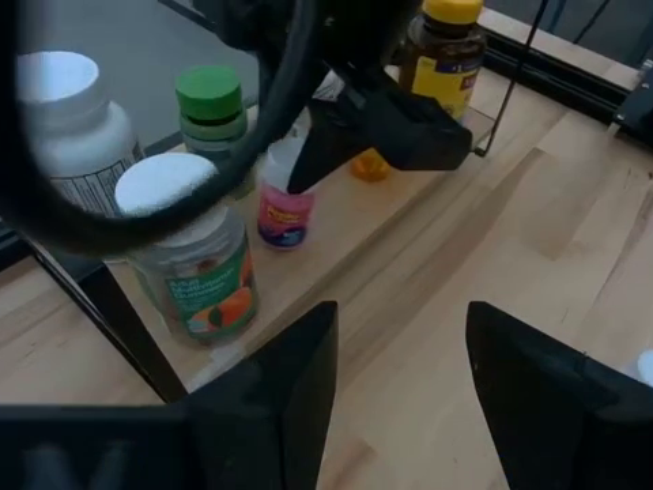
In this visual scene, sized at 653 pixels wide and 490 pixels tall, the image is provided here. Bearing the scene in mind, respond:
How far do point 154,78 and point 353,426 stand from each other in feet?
6.896

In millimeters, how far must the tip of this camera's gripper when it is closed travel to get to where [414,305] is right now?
269

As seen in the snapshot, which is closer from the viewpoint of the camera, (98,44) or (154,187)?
(154,187)

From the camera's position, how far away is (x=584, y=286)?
0.385 m

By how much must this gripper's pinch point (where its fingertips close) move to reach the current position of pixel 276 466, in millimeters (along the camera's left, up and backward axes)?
(27, -8, 52)

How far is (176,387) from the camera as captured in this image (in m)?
0.253

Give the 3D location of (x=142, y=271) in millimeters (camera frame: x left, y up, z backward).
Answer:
(94, -14, -237)

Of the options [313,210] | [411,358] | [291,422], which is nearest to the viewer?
[291,422]

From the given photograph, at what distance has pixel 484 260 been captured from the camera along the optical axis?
1.314 ft

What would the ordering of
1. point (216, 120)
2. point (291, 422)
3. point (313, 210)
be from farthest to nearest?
point (313, 210) > point (216, 120) > point (291, 422)

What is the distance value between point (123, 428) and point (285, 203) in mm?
272

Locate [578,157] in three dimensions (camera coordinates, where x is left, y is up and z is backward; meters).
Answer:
(-0.304, 0.106, -0.503)

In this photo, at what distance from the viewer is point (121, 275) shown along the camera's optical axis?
326mm

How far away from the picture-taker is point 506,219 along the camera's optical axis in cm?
43.4

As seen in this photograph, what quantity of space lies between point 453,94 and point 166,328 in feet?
0.938

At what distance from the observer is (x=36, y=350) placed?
341 mm

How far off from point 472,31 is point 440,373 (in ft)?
0.893

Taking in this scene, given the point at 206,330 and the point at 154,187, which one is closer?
the point at 154,187

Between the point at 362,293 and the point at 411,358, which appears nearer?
the point at 411,358

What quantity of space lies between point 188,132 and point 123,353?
0.169 meters

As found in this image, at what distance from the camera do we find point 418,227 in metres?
0.424

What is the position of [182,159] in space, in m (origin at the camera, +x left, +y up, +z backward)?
(0.072, 0.043, -0.232)

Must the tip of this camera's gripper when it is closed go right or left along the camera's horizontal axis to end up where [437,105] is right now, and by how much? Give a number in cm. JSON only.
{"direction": "right", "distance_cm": 3.3}

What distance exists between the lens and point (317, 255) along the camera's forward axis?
13.54 inches

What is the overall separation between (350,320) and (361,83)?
0.678ft

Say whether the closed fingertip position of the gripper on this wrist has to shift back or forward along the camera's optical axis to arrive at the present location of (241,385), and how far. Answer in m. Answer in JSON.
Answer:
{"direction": "back", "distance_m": 0.042}

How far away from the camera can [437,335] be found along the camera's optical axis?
1.154ft
